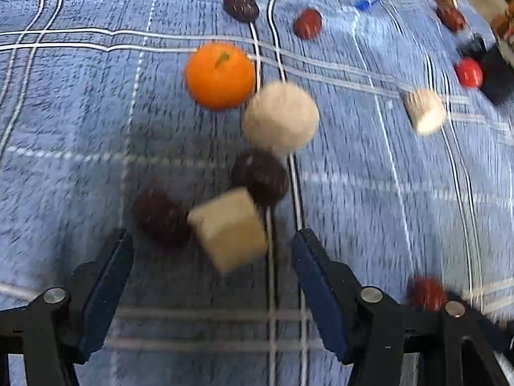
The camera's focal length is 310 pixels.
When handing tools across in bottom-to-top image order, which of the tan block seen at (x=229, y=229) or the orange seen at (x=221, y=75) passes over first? the tan block
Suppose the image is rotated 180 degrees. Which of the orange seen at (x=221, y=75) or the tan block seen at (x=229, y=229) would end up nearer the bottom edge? the orange
